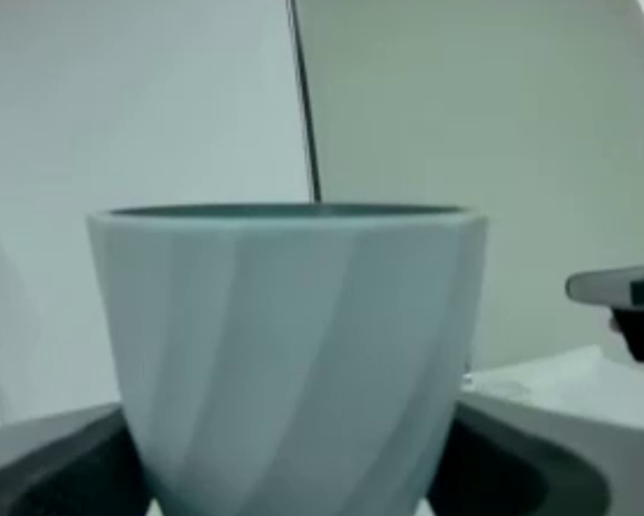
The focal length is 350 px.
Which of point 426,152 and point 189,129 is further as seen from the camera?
point 426,152

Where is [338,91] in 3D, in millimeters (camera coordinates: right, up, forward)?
(62, 527, 1050)

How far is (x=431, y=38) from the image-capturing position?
3.487 feet

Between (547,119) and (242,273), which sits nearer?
(242,273)

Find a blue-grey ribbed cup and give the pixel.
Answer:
(287, 400)

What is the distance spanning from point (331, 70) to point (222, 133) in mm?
434

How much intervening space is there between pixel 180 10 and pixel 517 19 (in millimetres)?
1200

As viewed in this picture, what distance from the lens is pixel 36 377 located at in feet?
2.908

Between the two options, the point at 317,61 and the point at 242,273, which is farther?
the point at 317,61

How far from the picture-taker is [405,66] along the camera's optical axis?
1058 mm

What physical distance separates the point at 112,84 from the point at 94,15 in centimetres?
34.3

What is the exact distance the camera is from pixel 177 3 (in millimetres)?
914

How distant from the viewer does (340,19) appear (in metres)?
1.059

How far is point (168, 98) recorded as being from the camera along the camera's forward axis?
2.981ft

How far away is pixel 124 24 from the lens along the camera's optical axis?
0.913 m

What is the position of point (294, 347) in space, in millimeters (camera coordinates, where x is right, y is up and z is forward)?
(-5, -18, 70)

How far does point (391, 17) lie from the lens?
1063mm

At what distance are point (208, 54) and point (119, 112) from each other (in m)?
0.329
